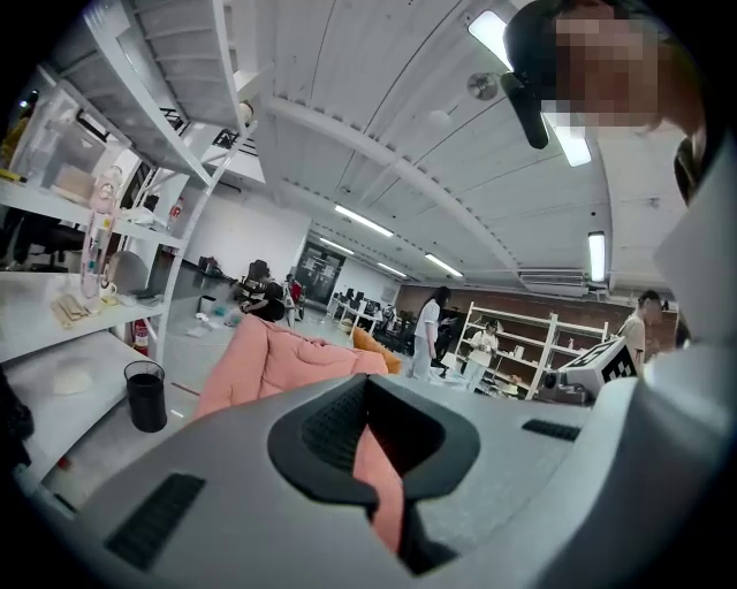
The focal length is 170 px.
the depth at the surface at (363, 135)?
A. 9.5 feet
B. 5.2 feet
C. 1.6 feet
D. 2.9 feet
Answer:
B.
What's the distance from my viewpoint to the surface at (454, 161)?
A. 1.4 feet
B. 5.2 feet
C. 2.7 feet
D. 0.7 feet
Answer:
B.
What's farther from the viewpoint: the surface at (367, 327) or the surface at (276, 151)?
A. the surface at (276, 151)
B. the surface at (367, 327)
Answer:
B.
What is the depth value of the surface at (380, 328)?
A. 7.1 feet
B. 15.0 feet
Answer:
B.
